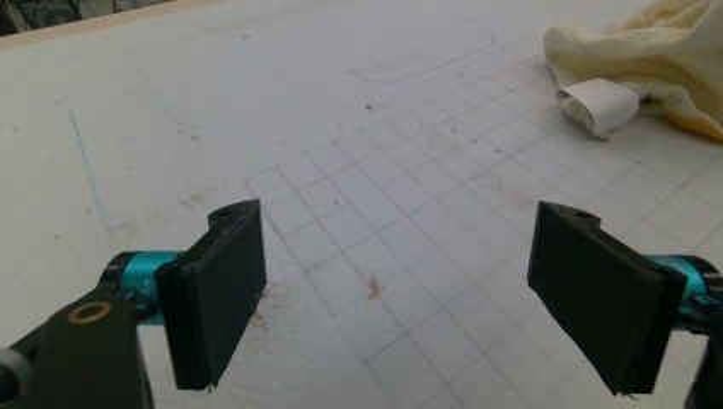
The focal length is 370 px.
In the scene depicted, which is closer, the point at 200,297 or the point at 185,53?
the point at 200,297

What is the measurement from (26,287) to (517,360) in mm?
211

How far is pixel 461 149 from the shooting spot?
0.226 metres

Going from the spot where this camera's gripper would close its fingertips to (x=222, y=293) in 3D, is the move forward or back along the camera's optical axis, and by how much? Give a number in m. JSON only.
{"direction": "back", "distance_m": 0.036}

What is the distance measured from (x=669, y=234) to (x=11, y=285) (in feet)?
1.021

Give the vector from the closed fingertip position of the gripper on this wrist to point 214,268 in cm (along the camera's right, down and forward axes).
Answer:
(-3.9, 0.5, -4.0)

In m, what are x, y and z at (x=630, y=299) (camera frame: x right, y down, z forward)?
(0.049, 0.017, 0.067)

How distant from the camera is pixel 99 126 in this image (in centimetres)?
24.0

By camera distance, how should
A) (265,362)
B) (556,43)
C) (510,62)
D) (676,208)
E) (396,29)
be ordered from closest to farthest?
(265,362) → (676,208) → (556,43) → (510,62) → (396,29)

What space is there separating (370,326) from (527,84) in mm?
223

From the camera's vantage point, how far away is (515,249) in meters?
0.178

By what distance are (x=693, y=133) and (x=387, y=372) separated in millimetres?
252

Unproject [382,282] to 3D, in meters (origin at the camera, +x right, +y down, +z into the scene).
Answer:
(0.009, 0.035, 0.166)

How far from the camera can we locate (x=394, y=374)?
0.458 ft

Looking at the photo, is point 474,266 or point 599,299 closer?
point 599,299

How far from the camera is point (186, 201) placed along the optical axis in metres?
0.197

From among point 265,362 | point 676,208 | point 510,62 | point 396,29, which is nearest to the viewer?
point 265,362

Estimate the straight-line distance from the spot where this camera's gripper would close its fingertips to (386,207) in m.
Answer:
0.082

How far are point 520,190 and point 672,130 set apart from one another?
12.7 centimetres

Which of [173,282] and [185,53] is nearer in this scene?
[173,282]

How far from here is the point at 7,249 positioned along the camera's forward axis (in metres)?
0.176

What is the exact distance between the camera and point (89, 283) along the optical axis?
0.164m

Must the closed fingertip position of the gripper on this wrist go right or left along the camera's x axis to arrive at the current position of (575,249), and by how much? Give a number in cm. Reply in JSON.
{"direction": "right", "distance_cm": 3.9}

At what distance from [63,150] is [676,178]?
14.28 inches

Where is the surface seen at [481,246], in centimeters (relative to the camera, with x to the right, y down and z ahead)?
(5.8, 2.0, 17.8)

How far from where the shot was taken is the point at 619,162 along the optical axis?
0.219 meters

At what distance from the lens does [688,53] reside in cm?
22.3
